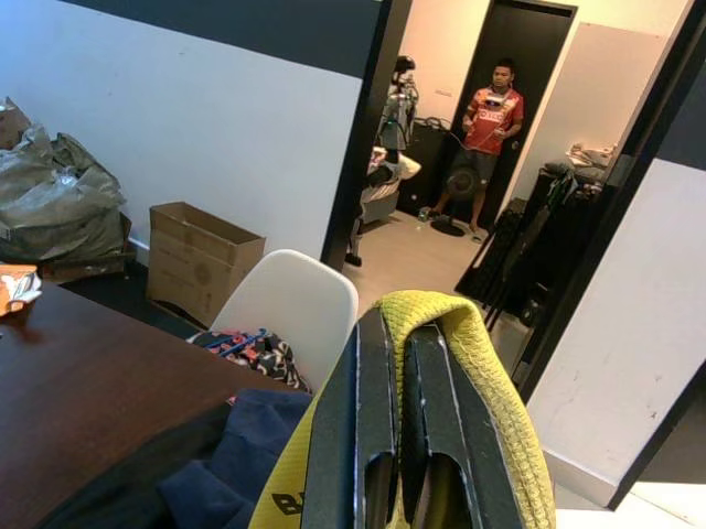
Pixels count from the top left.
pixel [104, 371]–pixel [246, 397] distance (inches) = 6.6
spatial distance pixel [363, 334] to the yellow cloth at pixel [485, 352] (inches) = 1.2
